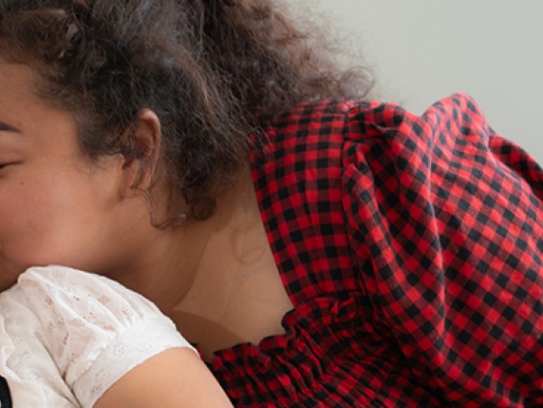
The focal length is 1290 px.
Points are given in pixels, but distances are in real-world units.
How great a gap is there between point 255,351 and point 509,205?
27 centimetres

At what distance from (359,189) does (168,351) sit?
0.25 m

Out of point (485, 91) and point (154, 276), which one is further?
point (485, 91)

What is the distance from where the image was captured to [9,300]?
114 centimetres

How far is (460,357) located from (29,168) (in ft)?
1.41

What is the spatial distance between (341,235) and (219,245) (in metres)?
0.14

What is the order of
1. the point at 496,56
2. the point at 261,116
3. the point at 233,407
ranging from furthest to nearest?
the point at 496,56, the point at 261,116, the point at 233,407

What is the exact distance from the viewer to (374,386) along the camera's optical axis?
1226mm

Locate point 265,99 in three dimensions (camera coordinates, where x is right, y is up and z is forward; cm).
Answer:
(-1, 11, 136)

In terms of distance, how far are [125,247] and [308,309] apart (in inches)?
7.8

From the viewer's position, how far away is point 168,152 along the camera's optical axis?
1286mm

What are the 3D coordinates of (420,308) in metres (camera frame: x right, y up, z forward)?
(0.13, -0.09, 1.18)

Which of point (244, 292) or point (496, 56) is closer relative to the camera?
point (244, 292)

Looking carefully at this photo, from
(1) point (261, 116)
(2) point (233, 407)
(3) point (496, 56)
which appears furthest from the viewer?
(3) point (496, 56)

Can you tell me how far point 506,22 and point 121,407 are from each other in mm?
1645

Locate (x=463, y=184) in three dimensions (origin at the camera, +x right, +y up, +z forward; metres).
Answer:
(0.18, 0.02, 1.22)

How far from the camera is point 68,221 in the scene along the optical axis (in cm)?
120

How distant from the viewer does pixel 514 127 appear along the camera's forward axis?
251 cm

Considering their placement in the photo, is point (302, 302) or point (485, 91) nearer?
point (302, 302)

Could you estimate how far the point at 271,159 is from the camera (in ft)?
4.24

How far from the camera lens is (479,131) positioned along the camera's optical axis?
1303 mm

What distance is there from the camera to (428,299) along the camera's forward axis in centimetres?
118

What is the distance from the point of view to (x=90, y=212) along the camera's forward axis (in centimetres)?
123
